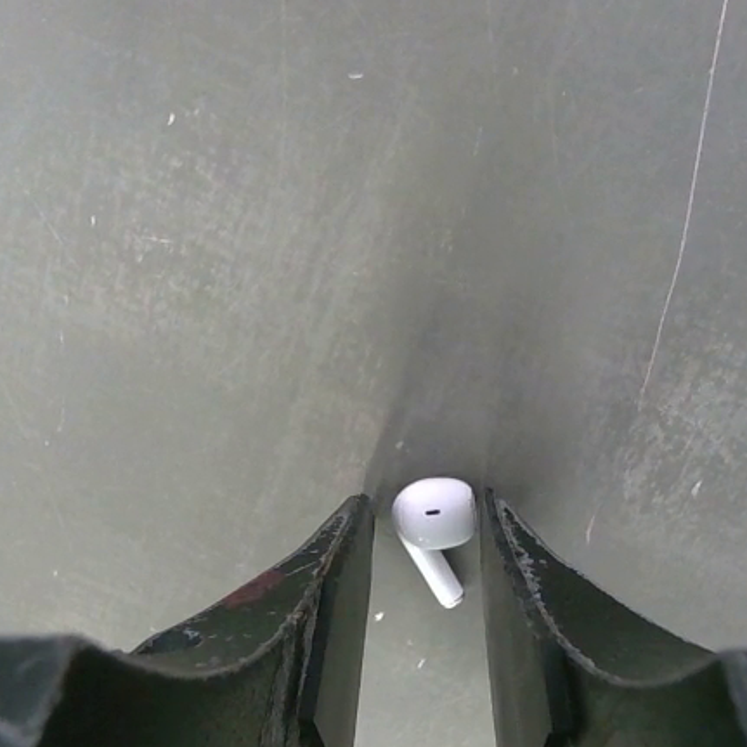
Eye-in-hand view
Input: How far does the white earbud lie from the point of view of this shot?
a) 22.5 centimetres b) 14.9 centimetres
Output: b) 14.9 centimetres
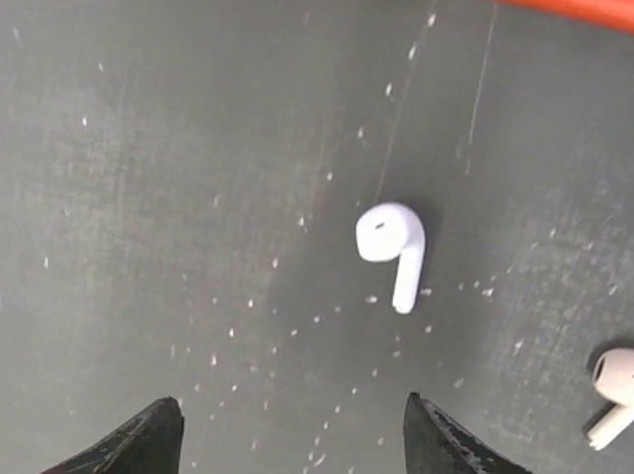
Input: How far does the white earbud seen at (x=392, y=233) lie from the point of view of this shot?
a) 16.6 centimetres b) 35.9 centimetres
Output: a) 16.6 centimetres
